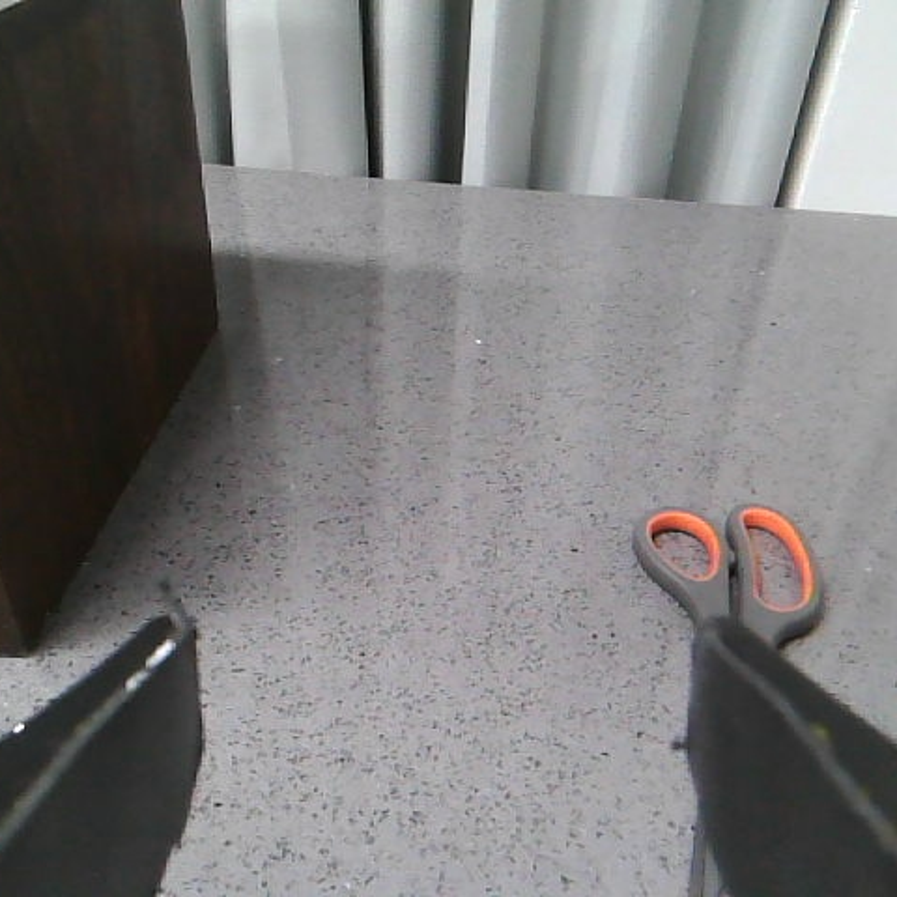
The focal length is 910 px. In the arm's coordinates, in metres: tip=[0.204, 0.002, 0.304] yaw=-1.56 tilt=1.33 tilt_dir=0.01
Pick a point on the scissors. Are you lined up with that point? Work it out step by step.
Scissors: at (726, 589)
Spot straight below the gripper: below the image
Gap right in the image ≈ 0.111 m
Gap up in the image ≈ 0.194 m
Image right, in the arm's axes = (cos(yaw), sin(yaw)) = (cos(-1.56), sin(-1.56)) = (0.011, -1.000)
Image up, in the arm's axes = (-sin(yaw), cos(yaw)) = (1.000, 0.011)
Move = gap right × image right + gap up × image up = 0.111 × (0.011, -1.000) + 0.194 × (1.000, 0.011) = (0.195, -0.109) m
Target = tip + move = (0.204, 0.002) + (0.195, -0.109) = (0.399, -0.107) m
Length of the move = √(0.195² + (-0.109)²) = 0.223 m
Lined up (within 0.02 m)? 0.223 ≥ 0.02, so no
